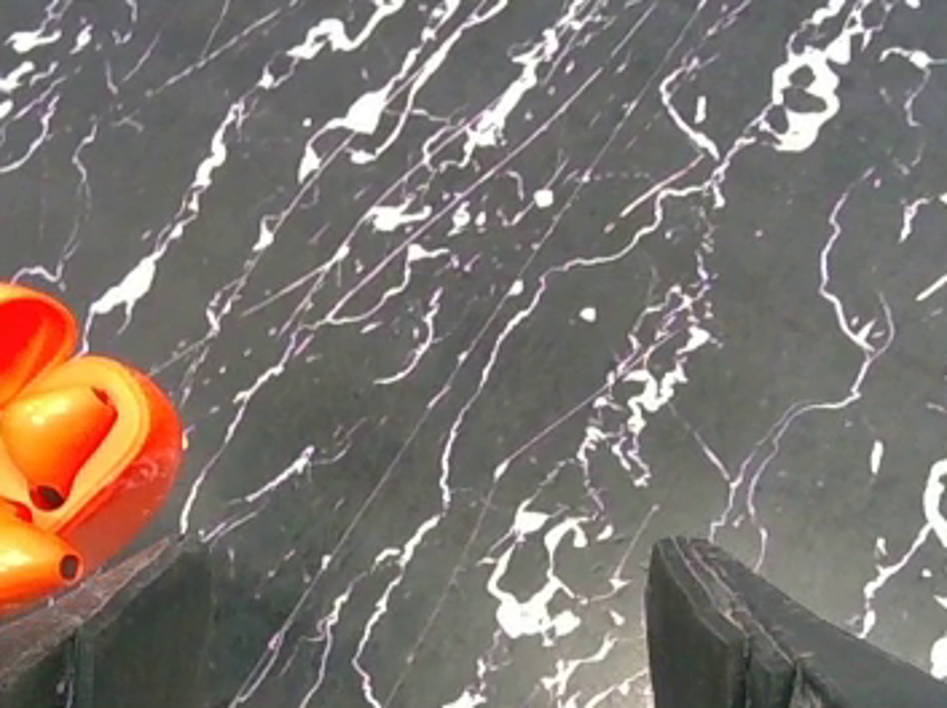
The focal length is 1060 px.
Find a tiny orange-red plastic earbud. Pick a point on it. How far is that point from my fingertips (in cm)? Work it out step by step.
Where the fingertips would meet: at (427, 555), depth: about 14.9 cm
Tiny orange-red plastic earbud: at (49, 427), depth: about 15.5 cm
Forward = object depth - fingertip depth = 15.5 - 14.9 = 0.6 cm
Right of the fingertips: about -5.6 cm
Down from the fingertips: about -1.8 cm
Total distance = sqrt(forward^2 + right^2 + down^2) = sqrt(0.6^2 + (-5.6)^2 + (-1.8)^2) = 5.9 cm
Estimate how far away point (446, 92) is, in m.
0.396
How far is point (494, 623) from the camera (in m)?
0.323
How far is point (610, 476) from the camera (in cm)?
33.4
